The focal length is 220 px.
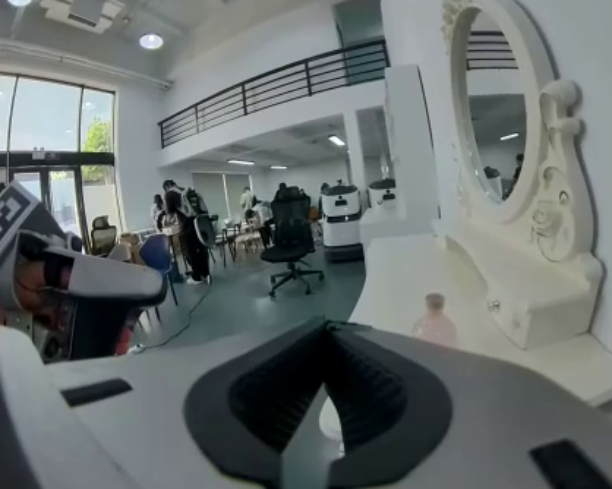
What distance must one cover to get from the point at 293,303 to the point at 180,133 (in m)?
5.33

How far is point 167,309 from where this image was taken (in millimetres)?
2341

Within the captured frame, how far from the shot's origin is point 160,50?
417.6 cm

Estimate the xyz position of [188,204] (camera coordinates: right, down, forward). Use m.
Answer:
(-1.582, -0.499, 2.758)

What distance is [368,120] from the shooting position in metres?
3.87

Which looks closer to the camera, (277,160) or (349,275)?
(349,275)

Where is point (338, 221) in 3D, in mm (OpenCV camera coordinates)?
(461, -314, 3059)

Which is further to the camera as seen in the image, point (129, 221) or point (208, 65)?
point (129, 221)

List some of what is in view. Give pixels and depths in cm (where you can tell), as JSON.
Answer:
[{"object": "pinkish small container", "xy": [437, 316], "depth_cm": 31.5}, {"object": "oval mirror", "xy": [498, 110]}, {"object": "black office chair", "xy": [287, 227], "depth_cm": 262.3}]

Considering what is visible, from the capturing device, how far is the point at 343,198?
9.567 ft

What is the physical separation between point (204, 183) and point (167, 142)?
5.151 feet

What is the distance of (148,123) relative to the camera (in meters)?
4.82

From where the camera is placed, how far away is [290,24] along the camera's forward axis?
3.23 metres

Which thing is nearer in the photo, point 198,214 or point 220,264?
point 198,214

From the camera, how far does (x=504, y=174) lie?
0.47 metres

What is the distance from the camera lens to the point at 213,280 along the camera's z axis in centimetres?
315.6

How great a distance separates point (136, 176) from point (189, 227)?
3657 millimetres

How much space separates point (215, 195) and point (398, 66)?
627.3cm
